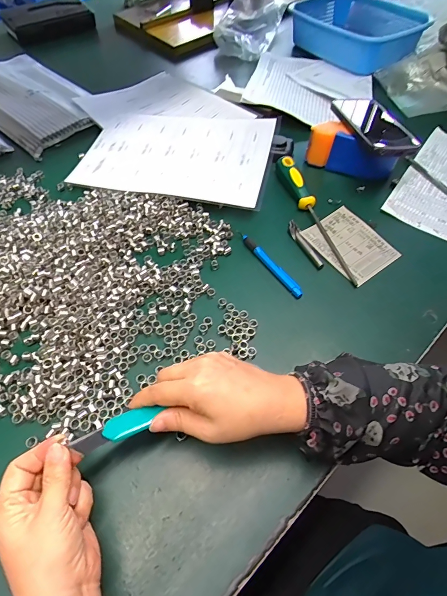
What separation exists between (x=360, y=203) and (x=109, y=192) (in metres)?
0.395

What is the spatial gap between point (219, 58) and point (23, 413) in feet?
2.970

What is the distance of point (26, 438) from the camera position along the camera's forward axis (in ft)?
1.101

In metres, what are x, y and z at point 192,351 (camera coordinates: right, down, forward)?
(-0.034, 0.059, 0.383)

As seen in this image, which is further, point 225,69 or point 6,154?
point 225,69

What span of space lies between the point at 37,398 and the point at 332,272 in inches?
14.52

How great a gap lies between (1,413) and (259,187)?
1.387 ft

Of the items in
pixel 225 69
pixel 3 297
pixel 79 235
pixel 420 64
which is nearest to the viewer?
pixel 3 297

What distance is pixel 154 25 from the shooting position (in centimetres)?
88.2

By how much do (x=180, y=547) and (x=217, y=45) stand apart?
1.005 m

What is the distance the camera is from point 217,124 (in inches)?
24.25

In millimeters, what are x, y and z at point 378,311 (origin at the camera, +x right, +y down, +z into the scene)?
(196, 17, 438)

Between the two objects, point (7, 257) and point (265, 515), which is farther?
point (7, 257)

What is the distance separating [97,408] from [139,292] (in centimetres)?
14.2

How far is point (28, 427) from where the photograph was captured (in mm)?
340

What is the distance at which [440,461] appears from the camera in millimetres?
295

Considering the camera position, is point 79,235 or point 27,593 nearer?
point 27,593

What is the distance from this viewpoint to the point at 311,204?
1.690 ft

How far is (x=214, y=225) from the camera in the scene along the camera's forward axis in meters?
0.494

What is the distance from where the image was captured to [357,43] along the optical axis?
2.485 feet

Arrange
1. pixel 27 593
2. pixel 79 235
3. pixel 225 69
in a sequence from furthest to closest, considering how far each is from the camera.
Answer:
pixel 225 69 → pixel 79 235 → pixel 27 593

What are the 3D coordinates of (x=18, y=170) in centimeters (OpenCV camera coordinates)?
(-33.2, -20.5, 56.0)

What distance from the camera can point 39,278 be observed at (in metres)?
0.415
